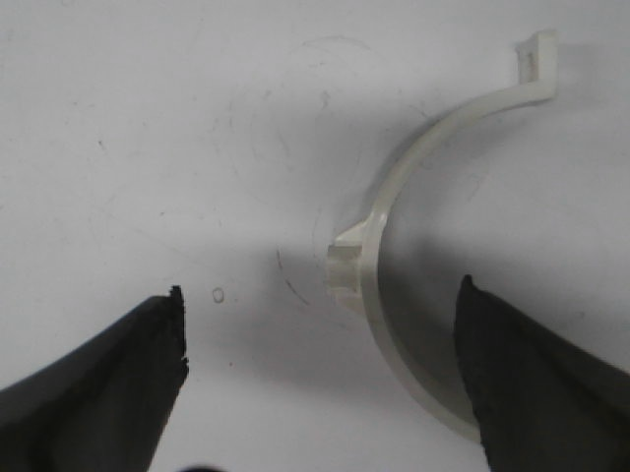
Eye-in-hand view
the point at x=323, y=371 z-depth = 7.3 inches
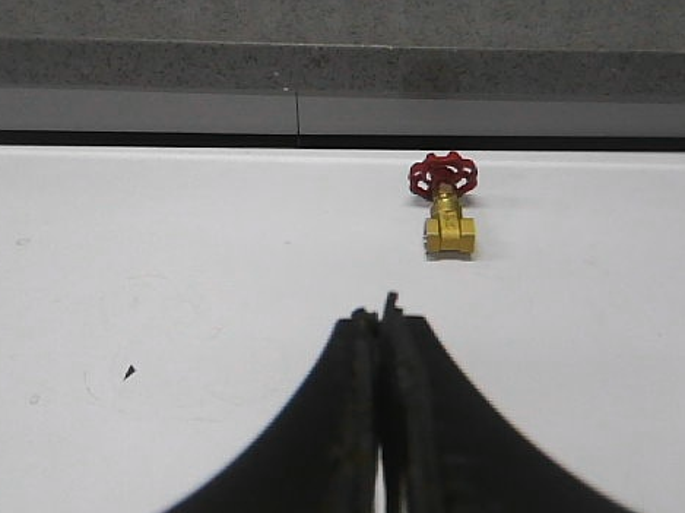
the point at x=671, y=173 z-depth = 22.3 inches
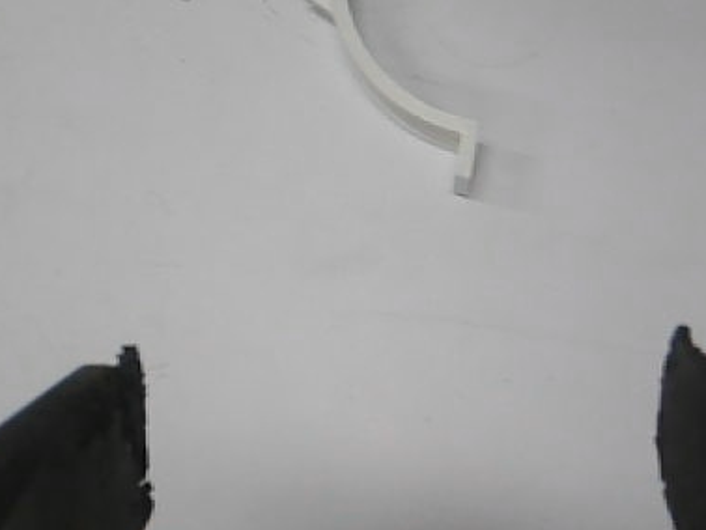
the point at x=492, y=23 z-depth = 13.2 inches
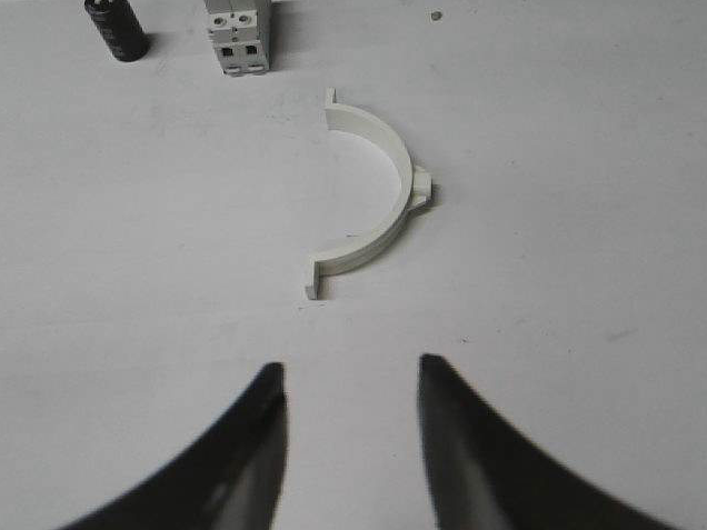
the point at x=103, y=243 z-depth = 13.9 inches
